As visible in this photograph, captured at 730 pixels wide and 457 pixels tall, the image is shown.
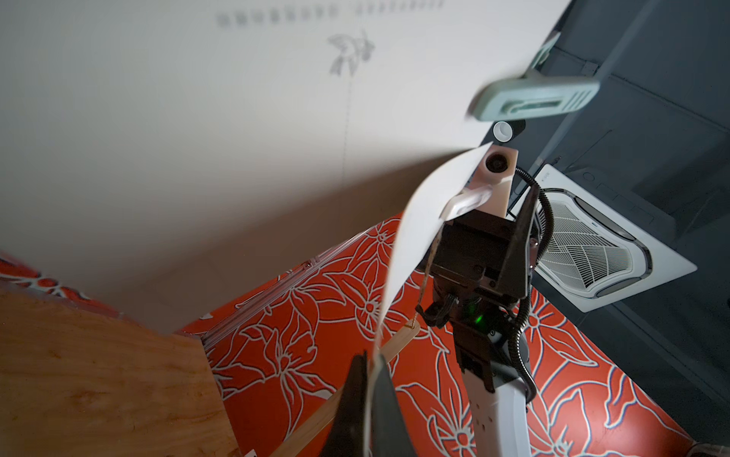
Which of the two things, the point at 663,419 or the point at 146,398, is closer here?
the point at 146,398

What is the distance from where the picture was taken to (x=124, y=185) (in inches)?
1.91

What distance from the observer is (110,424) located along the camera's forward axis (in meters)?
0.374

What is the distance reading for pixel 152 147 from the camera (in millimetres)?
46

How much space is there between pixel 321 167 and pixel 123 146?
39 millimetres

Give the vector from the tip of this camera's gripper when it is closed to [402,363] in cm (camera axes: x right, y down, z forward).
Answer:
(10.1, 35.0, 67.7)

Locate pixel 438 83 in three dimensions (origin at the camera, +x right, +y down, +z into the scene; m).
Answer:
(0.019, -0.035, 0.070)

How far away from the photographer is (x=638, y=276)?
5.401 feet

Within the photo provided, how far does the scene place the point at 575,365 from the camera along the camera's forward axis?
75.3 cm

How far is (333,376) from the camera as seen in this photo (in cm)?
76.1

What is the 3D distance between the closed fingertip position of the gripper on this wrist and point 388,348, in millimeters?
420

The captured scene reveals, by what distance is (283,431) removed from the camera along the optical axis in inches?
27.56

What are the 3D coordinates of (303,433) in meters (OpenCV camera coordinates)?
(-0.109, 0.330, 0.425)

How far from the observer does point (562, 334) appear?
0.798 meters

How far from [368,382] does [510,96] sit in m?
0.099

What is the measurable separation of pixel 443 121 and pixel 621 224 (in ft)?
7.138

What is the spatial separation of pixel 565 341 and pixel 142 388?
41.96 inches

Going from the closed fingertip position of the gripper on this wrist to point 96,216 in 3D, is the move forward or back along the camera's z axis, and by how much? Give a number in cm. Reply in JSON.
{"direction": "back", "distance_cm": 4.5}

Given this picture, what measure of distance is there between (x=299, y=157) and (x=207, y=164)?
19mm

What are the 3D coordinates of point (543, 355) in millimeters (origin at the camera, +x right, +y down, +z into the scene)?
(525, 380, 770)

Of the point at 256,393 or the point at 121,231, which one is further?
the point at 256,393

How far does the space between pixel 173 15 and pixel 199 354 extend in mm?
861

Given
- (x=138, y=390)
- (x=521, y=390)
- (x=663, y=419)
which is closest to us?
(x=521, y=390)

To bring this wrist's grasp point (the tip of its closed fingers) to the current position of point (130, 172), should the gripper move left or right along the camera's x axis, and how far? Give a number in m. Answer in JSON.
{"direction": "left", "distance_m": 0.045}

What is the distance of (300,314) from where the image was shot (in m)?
0.849

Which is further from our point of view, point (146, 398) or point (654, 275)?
point (654, 275)

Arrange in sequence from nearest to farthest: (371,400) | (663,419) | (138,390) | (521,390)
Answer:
(371,400), (521,390), (138,390), (663,419)
